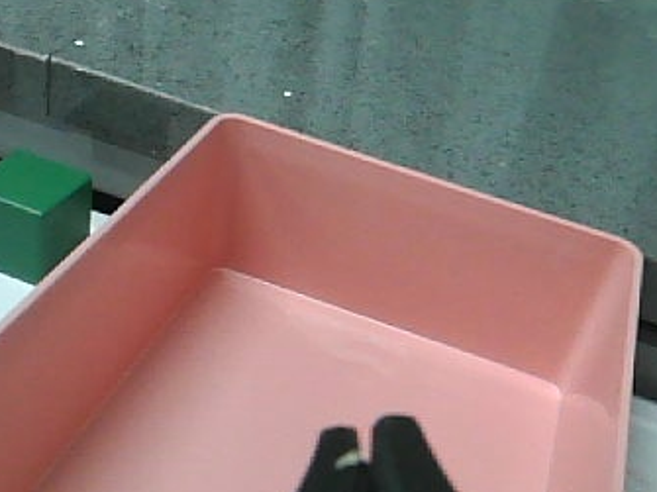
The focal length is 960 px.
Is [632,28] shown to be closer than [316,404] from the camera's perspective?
No

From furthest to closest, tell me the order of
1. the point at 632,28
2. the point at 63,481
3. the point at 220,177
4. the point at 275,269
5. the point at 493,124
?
the point at 632,28
the point at 493,124
the point at 275,269
the point at 220,177
the point at 63,481

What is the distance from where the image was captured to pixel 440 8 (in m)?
0.76

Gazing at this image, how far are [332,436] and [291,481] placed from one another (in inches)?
14.06

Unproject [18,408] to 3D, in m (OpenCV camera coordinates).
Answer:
(-0.123, 0.065, 0.391)

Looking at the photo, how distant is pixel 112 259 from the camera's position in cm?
43.5

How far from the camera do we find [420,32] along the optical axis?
713 mm

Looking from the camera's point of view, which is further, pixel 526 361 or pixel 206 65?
pixel 206 65

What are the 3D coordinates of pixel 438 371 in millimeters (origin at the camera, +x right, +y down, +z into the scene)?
(62, 70, 540)

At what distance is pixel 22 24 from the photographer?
588 millimetres

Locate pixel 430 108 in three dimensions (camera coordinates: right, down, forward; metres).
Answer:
(0.065, -0.087, 0.608)

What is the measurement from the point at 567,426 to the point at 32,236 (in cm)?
30.0

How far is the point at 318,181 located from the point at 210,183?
0.06 meters

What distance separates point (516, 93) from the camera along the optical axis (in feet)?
2.15

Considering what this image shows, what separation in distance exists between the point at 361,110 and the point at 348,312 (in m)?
0.12

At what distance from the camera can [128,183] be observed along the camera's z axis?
595 millimetres

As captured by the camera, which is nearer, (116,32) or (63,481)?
(63,481)

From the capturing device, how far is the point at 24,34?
0.58m

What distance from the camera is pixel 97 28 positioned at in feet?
1.98

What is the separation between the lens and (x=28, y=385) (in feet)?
1.29

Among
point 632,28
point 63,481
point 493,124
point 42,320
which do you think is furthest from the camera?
point 632,28

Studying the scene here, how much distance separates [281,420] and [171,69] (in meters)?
0.22

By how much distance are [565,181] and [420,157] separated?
0.288ft
